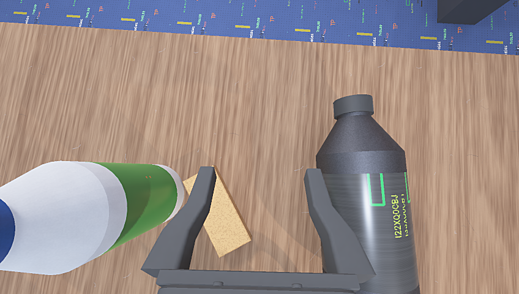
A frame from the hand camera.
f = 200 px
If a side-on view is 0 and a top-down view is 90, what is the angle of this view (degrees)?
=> 83 deg
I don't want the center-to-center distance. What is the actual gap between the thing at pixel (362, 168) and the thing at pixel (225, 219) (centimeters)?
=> 5.9 centimeters
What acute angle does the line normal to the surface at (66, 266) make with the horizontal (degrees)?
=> 31 deg
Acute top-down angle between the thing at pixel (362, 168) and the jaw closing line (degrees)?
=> 87 deg
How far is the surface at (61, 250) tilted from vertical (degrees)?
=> 31 deg
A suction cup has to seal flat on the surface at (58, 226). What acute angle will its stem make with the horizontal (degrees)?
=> 31 deg
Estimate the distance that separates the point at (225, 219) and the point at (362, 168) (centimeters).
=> 12.1 centimeters
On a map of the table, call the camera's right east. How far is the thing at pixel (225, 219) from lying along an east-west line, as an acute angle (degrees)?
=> 62 deg
